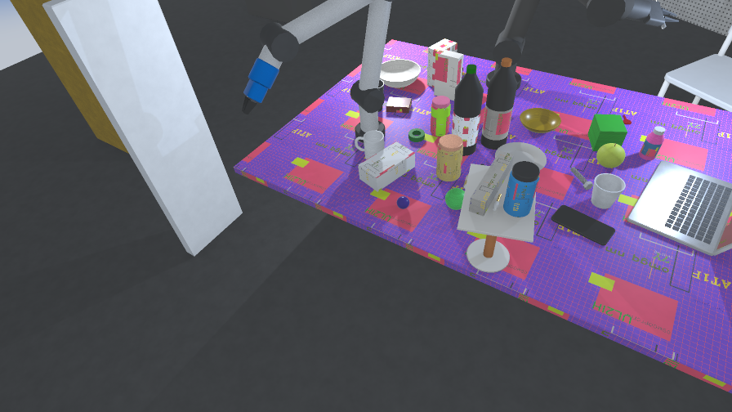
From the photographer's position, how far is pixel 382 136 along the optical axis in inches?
58.97

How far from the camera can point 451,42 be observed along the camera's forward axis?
1759 millimetres

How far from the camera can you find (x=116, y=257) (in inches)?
89.27

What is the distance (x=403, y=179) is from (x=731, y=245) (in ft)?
2.926

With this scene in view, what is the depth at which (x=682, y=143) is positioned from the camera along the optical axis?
1474 mm

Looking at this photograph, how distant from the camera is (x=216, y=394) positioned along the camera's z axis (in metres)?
1.726

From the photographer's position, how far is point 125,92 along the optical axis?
1633 mm

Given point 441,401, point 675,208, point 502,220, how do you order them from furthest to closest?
point 441,401
point 675,208
point 502,220

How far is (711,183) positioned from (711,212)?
5.10 inches

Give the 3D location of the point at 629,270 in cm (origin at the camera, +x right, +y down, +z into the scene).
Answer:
(68.9, 16.8, 114.1)

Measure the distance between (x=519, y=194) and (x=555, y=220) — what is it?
396 millimetres

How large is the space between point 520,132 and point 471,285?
753mm

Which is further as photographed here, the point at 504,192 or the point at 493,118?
the point at 493,118

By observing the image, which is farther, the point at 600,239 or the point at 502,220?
the point at 600,239

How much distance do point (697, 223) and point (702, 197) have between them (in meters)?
0.118

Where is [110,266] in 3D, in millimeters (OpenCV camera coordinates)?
(-1303, 311, 2228)

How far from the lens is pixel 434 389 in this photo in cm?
167.6

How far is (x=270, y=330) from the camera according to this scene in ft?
6.252

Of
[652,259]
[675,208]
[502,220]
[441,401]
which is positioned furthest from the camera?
[441,401]

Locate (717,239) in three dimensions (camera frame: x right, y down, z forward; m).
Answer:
(0.945, 0.091, 1.173)

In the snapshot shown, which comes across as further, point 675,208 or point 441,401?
point 441,401

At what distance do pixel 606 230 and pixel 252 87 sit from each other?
108.4cm

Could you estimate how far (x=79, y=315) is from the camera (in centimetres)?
203.3
